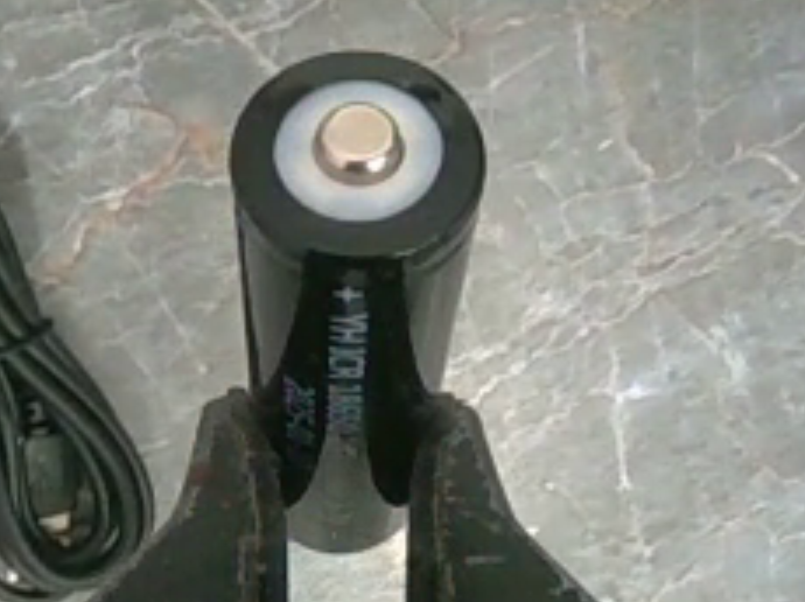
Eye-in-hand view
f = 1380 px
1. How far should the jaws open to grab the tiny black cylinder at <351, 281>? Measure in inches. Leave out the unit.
0.7
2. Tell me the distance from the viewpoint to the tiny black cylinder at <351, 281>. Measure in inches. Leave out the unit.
4.2
